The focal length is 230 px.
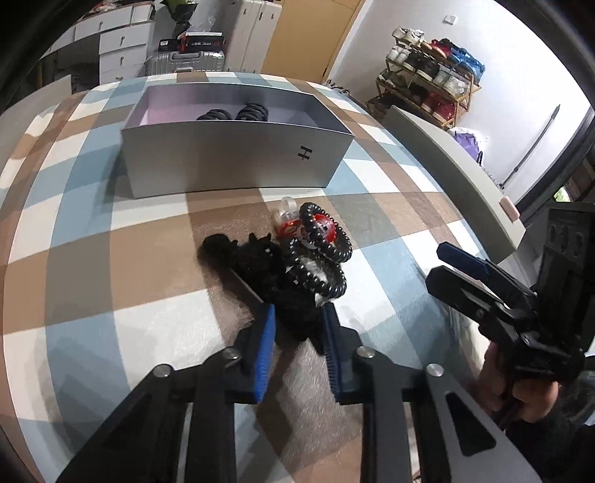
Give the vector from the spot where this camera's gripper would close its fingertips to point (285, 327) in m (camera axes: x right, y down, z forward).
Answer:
(-0.008, 0.010, 0.003)

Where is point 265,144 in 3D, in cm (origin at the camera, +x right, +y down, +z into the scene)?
(-2.4, -8.0, 15.3)

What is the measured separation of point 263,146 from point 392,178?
207 mm

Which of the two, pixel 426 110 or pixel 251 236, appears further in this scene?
pixel 426 110

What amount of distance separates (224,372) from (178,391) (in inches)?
0.75

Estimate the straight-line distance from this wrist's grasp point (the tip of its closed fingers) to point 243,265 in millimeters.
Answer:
43

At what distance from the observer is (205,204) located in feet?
0.535

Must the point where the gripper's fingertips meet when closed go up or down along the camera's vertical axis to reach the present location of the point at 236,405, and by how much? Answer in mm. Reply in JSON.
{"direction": "down", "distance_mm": 46}

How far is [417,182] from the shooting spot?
31.5 cm

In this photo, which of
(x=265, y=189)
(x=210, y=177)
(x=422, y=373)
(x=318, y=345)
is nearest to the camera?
(x=422, y=373)

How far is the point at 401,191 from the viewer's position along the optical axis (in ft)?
0.909

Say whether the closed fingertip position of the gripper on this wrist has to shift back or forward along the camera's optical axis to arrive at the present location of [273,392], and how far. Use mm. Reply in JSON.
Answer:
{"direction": "back", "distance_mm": 20}

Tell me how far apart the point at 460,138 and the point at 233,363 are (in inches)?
59.26

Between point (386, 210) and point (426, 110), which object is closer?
point (386, 210)

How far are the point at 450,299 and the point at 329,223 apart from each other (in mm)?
97

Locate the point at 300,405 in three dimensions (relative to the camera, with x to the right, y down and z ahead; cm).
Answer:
(0.2, 8.6, 11.0)

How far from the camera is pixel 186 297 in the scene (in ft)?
0.404

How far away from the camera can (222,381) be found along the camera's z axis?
0.063m

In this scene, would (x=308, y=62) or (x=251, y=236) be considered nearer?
(x=251, y=236)

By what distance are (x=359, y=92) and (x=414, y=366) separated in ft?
7.498

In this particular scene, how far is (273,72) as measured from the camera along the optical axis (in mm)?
1664

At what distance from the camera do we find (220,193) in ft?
0.571

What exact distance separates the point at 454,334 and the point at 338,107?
0.451 m

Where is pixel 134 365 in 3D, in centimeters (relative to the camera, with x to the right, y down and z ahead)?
(-9.0, 6.1, 9.0)

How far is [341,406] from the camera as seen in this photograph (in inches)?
4.56

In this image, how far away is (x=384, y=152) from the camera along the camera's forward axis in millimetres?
333

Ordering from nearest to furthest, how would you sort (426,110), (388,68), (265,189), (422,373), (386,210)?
(422,373), (265,189), (386,210), (426,110), (388,68)
